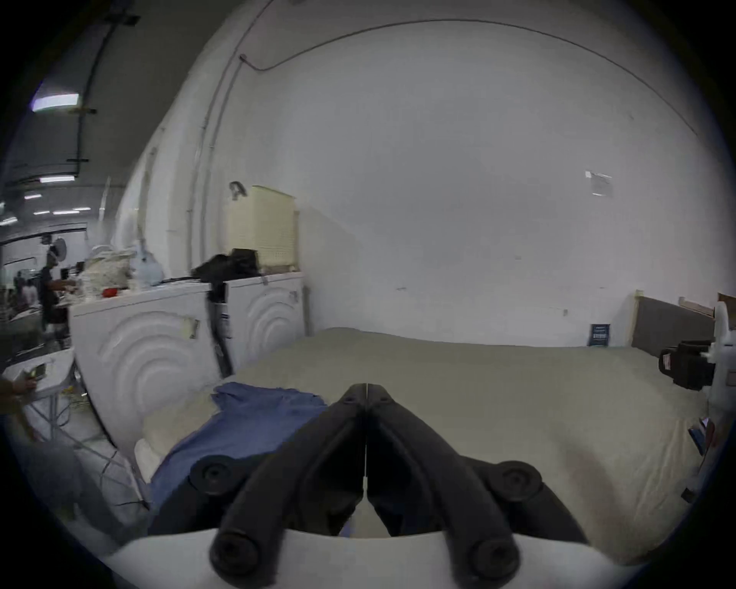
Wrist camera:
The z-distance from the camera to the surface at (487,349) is 0.952 metres.
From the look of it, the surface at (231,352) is 0.815 metres from the camera.
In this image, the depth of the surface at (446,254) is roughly 1.103 metres.
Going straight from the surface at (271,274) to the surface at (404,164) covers 0.983 metres.
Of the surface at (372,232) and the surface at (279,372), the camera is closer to the surface at (279,372).
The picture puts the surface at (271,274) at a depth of 1.142 metres.
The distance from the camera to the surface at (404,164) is 1.098 metres.
